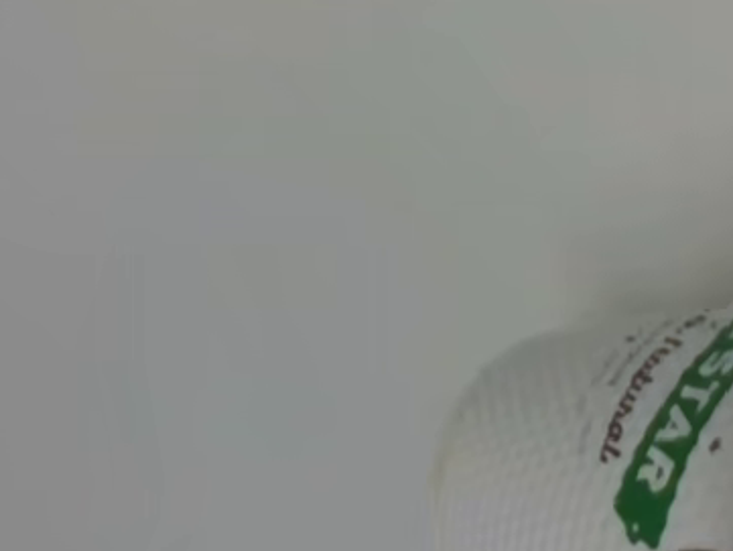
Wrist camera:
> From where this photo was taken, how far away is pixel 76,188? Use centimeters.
41.8 cm
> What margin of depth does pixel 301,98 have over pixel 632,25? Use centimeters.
8.3 cm
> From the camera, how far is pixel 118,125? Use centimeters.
39.1 cm
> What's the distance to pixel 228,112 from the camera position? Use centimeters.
34.3 cm
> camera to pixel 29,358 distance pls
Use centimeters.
46.1 cm
